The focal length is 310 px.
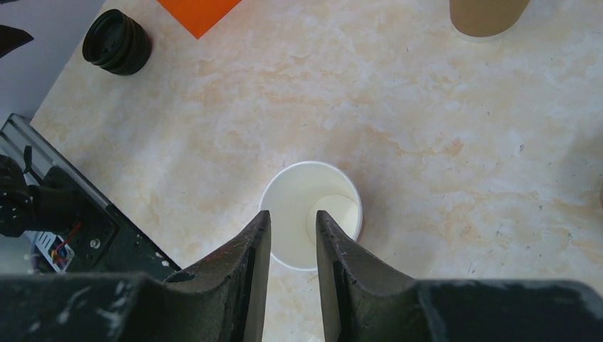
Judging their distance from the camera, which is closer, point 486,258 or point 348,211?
point 486,258

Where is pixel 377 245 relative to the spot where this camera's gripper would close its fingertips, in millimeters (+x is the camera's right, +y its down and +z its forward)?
(80, 52, 160)

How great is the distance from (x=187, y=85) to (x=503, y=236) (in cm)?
43.7

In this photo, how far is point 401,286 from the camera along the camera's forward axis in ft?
0.21

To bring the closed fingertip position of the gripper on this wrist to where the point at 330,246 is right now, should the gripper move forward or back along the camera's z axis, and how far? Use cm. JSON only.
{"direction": "back", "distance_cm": 5.1}

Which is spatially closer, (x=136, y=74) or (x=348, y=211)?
(x=348, y=211)

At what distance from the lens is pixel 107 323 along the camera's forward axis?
30 mm

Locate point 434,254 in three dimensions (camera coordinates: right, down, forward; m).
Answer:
(0.125, 0.077, 0.289)

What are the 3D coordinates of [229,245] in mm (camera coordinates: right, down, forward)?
(-23, 23, 99)

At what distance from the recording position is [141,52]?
0.48m

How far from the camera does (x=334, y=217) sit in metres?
0.33

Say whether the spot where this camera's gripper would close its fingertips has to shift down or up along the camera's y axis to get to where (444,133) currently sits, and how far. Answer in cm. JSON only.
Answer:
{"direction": "up", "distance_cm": 6.1}

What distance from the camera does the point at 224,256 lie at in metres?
0.09

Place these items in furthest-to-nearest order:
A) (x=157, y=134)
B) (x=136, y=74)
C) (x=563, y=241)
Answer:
(x=136, y=74)
(x=157, y=134)
(x=563, y=241)

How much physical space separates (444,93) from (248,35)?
0.28m

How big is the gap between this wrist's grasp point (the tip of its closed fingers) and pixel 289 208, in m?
0.15

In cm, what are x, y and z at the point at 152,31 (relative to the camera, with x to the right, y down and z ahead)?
(-25.2, -23.9, 51.5)

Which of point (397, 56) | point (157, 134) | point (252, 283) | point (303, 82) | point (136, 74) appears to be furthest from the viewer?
point (136, 74)

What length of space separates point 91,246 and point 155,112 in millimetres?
214

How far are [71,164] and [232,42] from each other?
1.127ft

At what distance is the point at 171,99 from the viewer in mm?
460

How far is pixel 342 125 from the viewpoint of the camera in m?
0.35

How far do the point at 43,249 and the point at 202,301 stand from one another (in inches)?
23.38

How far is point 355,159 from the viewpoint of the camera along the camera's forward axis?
0.34 m

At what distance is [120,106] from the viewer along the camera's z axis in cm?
49.8

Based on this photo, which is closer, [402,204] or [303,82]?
[402,204]
